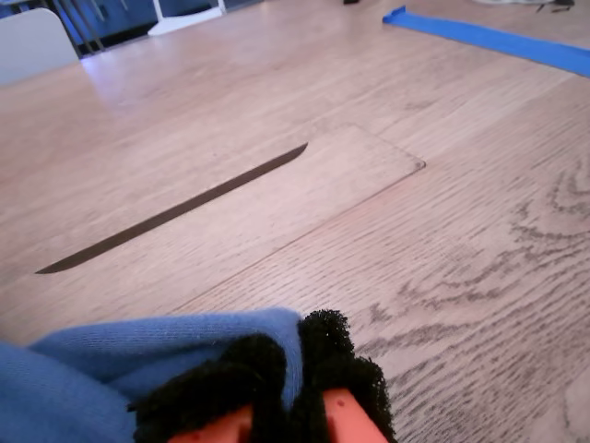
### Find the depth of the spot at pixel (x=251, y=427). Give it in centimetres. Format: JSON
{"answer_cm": 7.0}

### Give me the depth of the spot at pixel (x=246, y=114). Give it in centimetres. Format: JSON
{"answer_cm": 30.2}

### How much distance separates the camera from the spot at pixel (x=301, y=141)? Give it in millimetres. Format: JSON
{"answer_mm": 253}

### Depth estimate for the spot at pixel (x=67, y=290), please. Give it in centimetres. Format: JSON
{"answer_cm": 18.8}

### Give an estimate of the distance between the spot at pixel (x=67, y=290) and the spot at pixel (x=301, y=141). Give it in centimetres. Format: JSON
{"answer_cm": 19.2}

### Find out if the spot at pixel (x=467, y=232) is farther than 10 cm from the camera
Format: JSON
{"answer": true}

